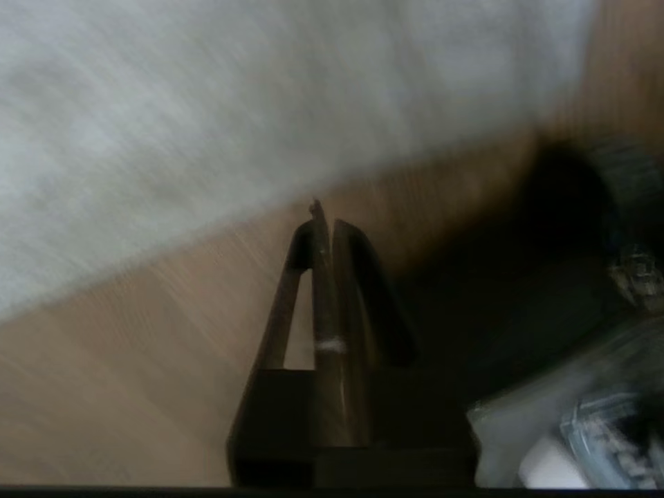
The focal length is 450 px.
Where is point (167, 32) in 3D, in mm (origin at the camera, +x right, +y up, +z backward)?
(-122, 160, -323)

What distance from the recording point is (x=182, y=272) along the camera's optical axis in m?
0.498

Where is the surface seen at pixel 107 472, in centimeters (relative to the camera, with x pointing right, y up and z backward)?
(-39.1, -38.9, -74.0)

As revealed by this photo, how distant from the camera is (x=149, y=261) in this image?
1.540 feet

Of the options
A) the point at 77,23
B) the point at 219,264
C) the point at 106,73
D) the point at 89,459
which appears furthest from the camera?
the point at 89,459

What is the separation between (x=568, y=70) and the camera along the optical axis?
492mm

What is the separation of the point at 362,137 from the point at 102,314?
353 millimetres

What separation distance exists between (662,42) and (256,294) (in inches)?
20.70

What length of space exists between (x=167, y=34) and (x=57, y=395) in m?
0.503

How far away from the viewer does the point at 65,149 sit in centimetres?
35.4

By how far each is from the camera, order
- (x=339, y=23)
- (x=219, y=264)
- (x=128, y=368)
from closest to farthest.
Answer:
(x=339, y=23)
(x=219, y=264)
(x=128, y=368)

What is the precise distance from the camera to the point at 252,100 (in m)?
0.381

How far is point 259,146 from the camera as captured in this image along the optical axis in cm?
41.4

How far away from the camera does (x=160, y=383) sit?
623mm

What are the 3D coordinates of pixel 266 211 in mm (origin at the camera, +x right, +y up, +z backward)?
(-70, 39, -475)

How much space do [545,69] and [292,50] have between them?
0.273 meters

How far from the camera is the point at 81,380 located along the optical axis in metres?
0.565

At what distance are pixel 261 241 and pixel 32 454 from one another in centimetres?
51.1

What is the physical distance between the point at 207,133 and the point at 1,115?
0.157 meters

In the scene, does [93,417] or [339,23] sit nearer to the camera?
[339,23]

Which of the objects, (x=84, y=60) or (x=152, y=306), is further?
(x=152, y=306)

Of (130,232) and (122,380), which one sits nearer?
(130,232)

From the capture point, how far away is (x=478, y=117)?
0.489 metres
